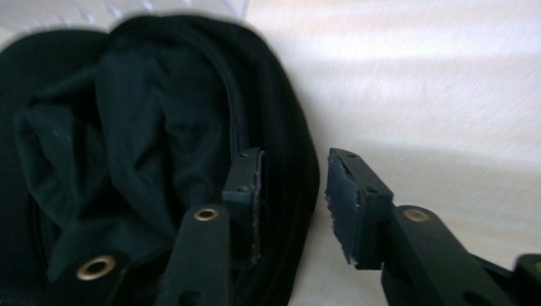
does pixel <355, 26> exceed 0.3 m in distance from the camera no
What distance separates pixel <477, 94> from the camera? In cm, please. about 13.8 cm
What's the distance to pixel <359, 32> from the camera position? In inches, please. about 6.8 in
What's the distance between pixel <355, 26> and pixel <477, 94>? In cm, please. about 8.0 cm
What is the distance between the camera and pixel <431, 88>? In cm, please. about 14.8 cm
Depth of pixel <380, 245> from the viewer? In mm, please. about 74 mm
